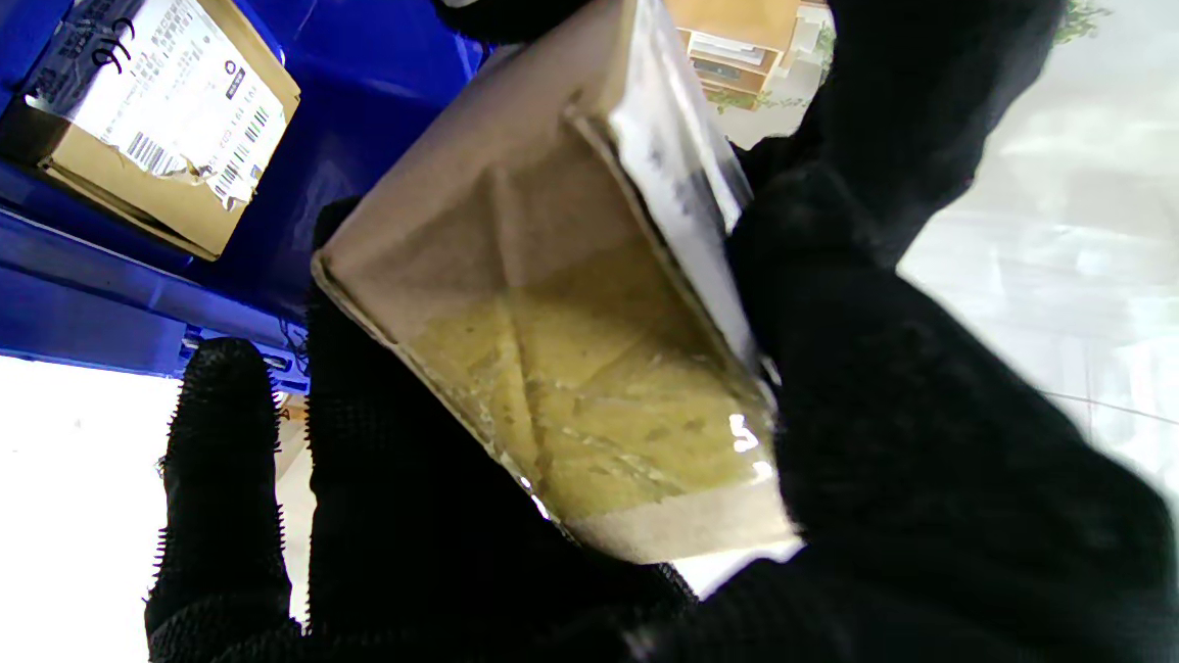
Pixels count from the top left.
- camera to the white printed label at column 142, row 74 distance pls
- 0.230 m
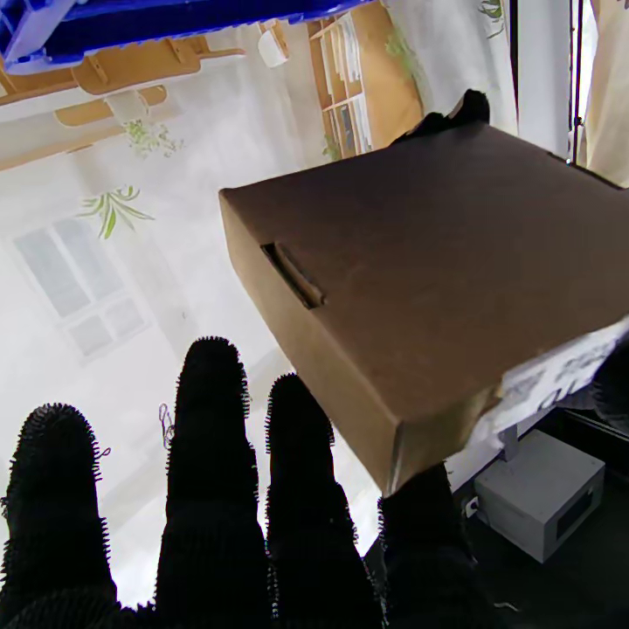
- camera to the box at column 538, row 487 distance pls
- 2.181 m
